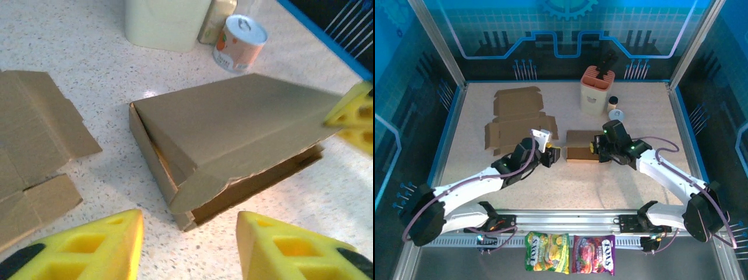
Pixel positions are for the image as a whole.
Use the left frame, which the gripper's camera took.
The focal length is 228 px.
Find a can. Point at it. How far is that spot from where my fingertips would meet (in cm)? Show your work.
Where the fingertips would meet: at (189, 222), depth ≈ 9.3 cm
Can: at (239, 43), depth ≈ 35.6 cm
Forward = object depth − fingertip depth = 35.6 − 9.3 = 26.3 cm
Right of the fingertips ≈ 8.2 cm
Down from the fingertips ≈ -18.5 cm
Straight-line distance = √(forward² + right² + down²) = √(26.3² + 8.2² + (-18.5)²) = 33.2 cm
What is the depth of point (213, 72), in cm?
38.7
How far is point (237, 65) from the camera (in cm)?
38.6
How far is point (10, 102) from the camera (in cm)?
24.2
